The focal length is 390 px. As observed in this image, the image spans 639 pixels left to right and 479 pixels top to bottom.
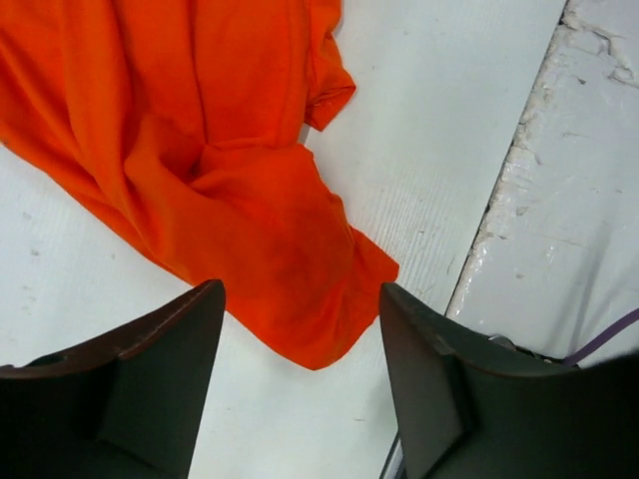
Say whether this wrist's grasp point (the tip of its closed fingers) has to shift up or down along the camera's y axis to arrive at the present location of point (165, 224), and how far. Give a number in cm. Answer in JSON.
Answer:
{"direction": "up", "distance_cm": 3.2}

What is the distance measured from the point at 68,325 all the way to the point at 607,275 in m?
0.440

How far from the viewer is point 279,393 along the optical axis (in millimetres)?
323

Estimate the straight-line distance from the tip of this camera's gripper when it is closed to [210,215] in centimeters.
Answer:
14.8

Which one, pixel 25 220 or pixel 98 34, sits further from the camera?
pixel 25 220

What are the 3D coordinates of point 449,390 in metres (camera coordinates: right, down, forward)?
(0.026, 0.028, 0.076)

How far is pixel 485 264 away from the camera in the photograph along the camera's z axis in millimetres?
312

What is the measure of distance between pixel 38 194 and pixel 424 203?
304 millimetres

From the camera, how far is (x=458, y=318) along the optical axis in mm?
316

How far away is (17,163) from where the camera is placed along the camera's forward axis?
30.1cm

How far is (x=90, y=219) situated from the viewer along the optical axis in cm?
30.6

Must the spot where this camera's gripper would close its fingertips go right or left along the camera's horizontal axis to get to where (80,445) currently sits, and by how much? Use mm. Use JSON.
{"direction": "left", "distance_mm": 32}

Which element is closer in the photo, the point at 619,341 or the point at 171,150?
the point at 171,150

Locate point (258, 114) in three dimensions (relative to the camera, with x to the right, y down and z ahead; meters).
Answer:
(-0.042, -0.096, 0.285)

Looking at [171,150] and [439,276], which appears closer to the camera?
[171,150]

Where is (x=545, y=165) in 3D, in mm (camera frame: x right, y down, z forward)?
(180, -63, 303)

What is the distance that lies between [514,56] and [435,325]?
0.284 meters

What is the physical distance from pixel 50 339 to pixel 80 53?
0.224 meters

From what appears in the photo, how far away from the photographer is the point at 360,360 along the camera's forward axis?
12.60 inches

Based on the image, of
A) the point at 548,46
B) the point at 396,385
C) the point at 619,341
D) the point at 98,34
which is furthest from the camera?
the point at 619,341

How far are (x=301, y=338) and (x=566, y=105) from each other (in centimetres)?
27.1

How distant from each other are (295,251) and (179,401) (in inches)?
7.21

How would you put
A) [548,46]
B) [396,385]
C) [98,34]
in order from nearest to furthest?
1. [396,385]
2. [98,34]
3. [548,46]

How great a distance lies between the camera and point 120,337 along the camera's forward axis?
0.089 metres

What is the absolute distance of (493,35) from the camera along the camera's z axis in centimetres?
29.3

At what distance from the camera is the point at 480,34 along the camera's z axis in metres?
0.293

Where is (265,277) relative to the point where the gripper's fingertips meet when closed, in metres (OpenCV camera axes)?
(-0.030, 0.006, 0.129)
